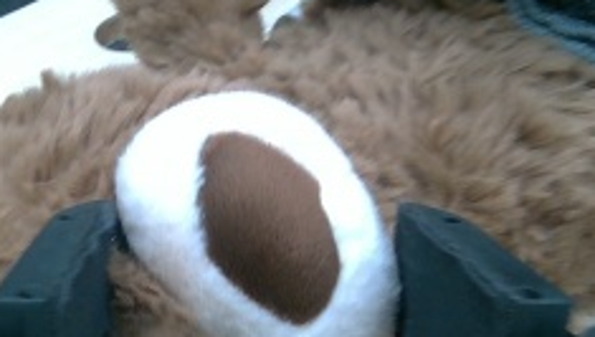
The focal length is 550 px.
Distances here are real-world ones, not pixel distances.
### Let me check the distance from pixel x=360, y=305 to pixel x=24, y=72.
Roughly 28.6 cm.

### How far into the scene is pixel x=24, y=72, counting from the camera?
Roughly 30.9 cm.

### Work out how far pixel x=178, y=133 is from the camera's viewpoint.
Roughly 10.0 cm.

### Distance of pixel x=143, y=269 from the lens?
Roughly 9.3 cm.

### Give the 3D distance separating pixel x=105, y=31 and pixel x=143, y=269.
Roughly 28.9 cm.

